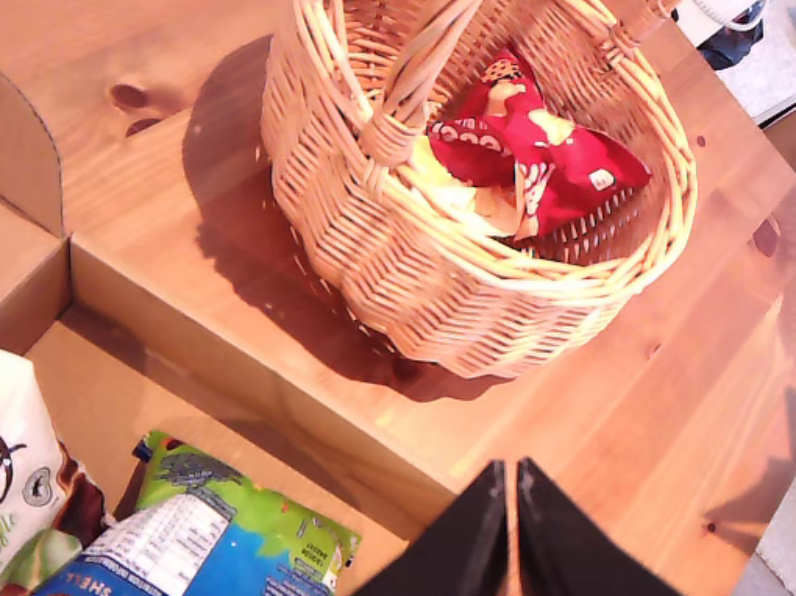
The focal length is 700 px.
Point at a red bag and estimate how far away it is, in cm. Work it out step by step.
Location: (542, 144)
Edge pixels: (468, 93), (592, 213)
Size in pixels = √((592 − 468)² + (213 − 93)²) = 173 px
Physical size ≈ 9.3 cm
Depth = focal length × physical size / size in pixels = 700 × 9.3 / 173 = 37.6 cm
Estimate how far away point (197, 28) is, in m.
0.38
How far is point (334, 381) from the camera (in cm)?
35.7
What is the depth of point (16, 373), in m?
0.24
